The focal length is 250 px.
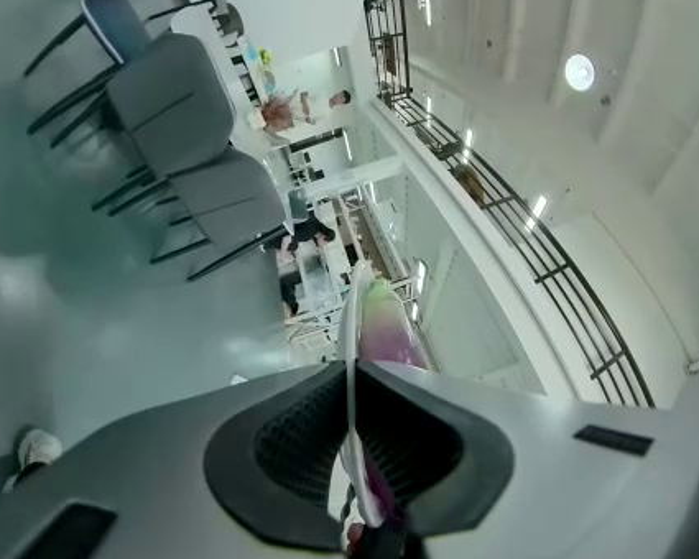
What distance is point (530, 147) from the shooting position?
4.61 meters

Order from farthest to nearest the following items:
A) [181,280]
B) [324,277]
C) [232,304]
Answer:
[324,277] → [232,304] → [181,280]

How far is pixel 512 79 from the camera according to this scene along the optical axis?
418.0cm

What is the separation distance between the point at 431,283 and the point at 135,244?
483.6 centimetres

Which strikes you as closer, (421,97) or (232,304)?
(232,304)

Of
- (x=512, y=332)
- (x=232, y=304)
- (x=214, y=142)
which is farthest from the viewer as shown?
(x=512, y=332)

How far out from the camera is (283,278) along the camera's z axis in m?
3.71

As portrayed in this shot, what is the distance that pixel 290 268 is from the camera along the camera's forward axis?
378.5cm

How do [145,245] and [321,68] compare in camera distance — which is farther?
[321,68]

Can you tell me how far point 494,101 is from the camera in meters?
4.73

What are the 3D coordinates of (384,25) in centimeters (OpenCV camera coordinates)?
(80.4, -557.7, 380.2)

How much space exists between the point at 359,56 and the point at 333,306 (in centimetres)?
503.4

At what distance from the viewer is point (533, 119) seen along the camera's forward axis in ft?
13.63

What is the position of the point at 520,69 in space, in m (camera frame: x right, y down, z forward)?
(4.017, -4.653, 3.818)

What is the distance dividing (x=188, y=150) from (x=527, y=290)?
3220 millimetres

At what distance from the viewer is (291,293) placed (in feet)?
11.28

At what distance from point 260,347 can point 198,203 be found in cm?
167.8

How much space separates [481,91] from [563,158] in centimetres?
282.6

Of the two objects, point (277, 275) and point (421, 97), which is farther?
point (421, 97)

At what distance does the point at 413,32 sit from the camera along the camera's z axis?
17.792ft

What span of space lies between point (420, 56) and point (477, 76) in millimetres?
2582

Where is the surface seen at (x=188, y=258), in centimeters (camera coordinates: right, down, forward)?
(-107.7, -11.2, 149.3)

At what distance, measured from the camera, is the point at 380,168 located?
3836 mm
